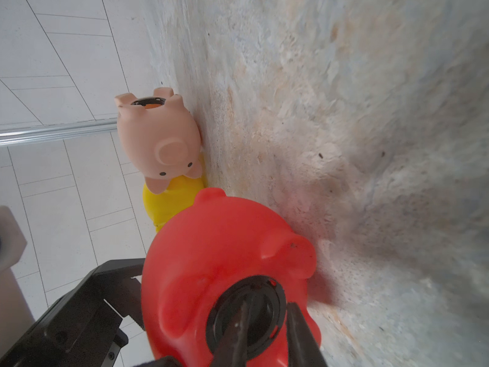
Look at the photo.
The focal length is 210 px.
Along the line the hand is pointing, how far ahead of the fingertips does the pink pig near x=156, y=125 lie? 19.6cm
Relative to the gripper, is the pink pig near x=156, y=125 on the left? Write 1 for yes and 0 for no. 1
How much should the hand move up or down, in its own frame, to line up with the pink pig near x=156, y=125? up by 4.6cm
